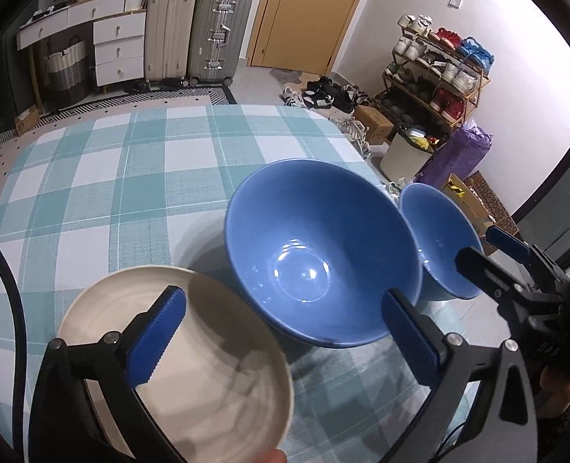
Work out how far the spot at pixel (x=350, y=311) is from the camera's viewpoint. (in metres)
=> 0.253m or so.
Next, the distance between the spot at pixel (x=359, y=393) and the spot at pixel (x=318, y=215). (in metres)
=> Roughly 0.249m.
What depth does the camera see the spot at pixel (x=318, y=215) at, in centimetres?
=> The depth is 30.8cm.
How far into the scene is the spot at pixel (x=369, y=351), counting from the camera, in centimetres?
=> The depth is 27.6cm.
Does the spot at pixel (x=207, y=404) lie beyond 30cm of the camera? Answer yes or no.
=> No
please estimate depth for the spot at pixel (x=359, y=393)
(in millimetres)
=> Depth: 239mm.
